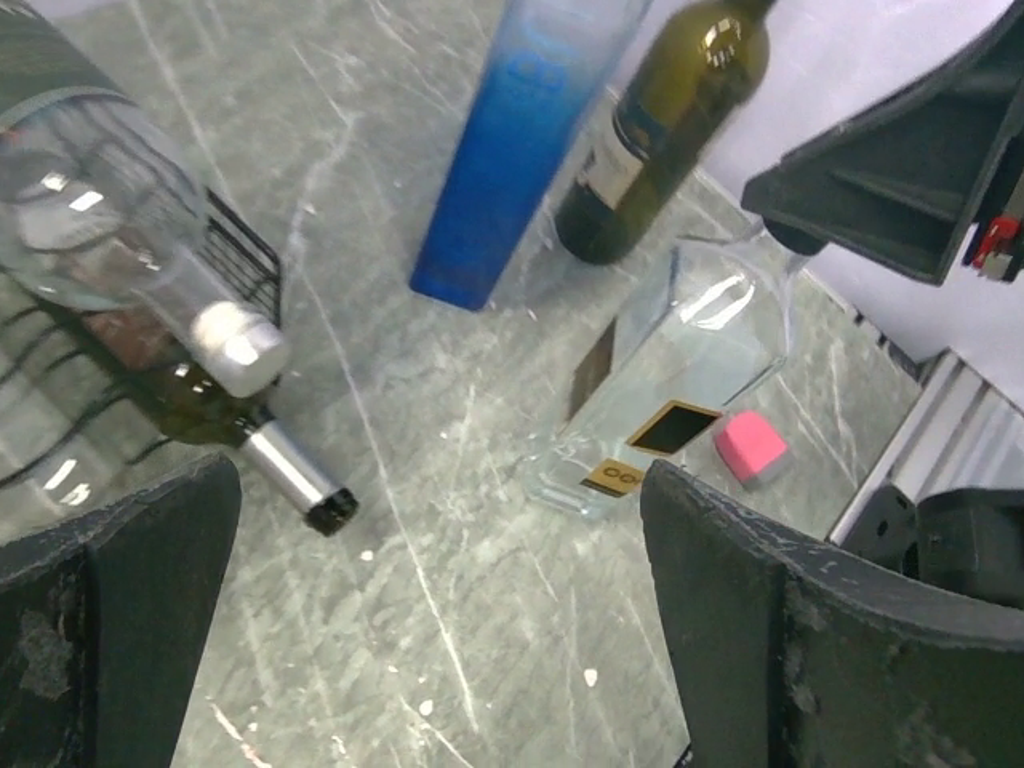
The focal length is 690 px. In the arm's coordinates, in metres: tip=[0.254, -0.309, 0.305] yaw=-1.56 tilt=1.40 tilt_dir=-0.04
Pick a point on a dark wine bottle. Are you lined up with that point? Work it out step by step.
Dark wine bottle: at (200, 416)
Spot straight below the gripper: (311, 654)
Offset right in the picture ≈ -0.079 m
Offset up in the picture ≈ 0.110 m
Picture right, in the arm's axes = (cos(yaw), sin(yaw)) = (cos(-1.56), sin(-1.56)) = (0.011, -1.000)
Picture up, in the arm's axes = (-sin(yaw), cos(yaw)) = (1.000, 0.011)
Move = offset right * picture right + offset up * picture up = -0.079 * (0.011, -1.000) + 0.110 * (1.000, 0.011) = (0.109, 0.080) m
Goal = tip + move = (0.254, -0.309) + (0.109, 0.080) = (0.363, -0.229) m
Distance to move = sqrt(0.109^2 + 0.080^2) = 0.135 m
Lined up (within 0.02 m)? 0.135 >= 0.02, so no
